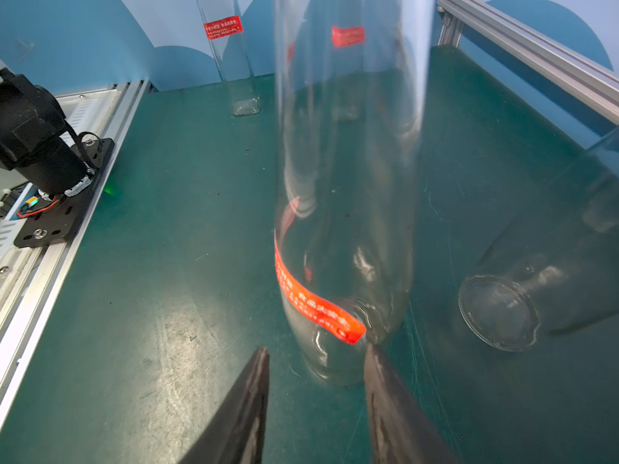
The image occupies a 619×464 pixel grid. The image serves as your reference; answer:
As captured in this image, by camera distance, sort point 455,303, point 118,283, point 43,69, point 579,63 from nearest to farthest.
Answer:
point 455,303, point 118,283, point 579,63, point 43,69

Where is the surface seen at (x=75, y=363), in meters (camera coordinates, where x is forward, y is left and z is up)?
(0.270, 0.234, -0.122)

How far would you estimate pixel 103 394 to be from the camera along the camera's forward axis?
0.252 m

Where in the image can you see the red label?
[314, 297]

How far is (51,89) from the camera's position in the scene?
23.24 inches

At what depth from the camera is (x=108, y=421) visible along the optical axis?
241mm

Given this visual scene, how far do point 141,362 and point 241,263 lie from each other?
0.429 feet

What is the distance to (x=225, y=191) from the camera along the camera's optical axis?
0.386 metres

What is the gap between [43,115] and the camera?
0.318 metres

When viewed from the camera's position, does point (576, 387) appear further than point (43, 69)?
No

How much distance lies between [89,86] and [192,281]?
60.3 centimetres

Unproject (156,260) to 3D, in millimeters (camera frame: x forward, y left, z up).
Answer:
(329, 191, -32)

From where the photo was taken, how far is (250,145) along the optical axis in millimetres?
443

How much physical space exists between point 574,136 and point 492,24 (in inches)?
9.56

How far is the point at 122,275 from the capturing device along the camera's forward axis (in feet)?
1.053

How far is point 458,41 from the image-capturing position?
1.932ft

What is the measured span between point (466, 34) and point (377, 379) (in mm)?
739

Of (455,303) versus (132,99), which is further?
(132,99)
